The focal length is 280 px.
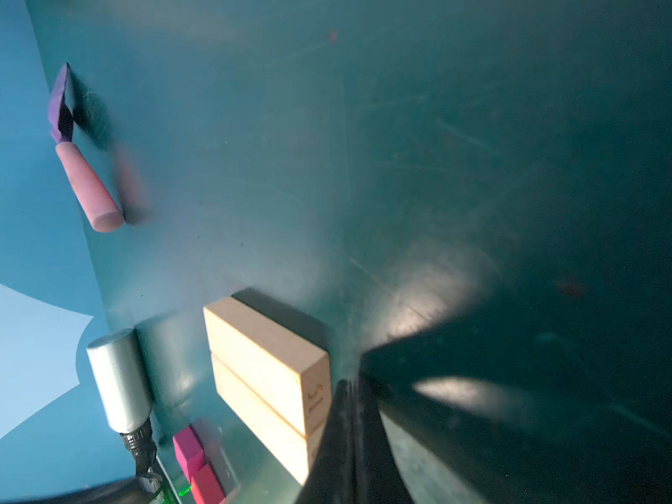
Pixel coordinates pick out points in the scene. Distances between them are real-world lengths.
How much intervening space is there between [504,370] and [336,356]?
0.06m

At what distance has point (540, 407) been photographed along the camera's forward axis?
6.1 cm

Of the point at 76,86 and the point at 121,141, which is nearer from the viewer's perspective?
the point at 121,141

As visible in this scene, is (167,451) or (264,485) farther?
(167,451)

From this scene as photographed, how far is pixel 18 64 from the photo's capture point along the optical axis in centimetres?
44.3

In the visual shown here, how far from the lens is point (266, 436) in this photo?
0.420 ft

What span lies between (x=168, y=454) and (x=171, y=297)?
310mm

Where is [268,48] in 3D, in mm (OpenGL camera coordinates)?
(-22, 63, -91)

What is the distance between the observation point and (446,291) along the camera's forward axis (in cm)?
6.9

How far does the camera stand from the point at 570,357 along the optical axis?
5.5 cm

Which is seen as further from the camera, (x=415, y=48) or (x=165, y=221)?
(x=165, y=221)

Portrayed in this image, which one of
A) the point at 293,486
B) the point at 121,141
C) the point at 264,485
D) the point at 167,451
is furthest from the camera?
the point at 167,451

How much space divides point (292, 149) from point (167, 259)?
6.82 inches

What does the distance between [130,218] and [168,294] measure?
0.09 metres

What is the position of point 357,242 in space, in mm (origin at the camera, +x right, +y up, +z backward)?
(7, 3, -85)

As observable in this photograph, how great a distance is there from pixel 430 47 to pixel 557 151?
3.2 cm

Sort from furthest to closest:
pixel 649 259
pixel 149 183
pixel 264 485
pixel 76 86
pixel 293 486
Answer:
1. pixel 76 86
2. pixel 149 183
3. pixel 264 485
4. pixel 293 486
5. pixel 649 259

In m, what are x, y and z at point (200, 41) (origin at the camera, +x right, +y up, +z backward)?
(-0.058, 0.085, -0.118)

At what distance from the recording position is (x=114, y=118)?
0.772 ft

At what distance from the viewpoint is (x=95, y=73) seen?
24.6 cm

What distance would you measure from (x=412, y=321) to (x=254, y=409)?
0.294 feet

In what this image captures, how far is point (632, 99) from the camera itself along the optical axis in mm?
40

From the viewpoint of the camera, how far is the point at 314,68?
80 mm
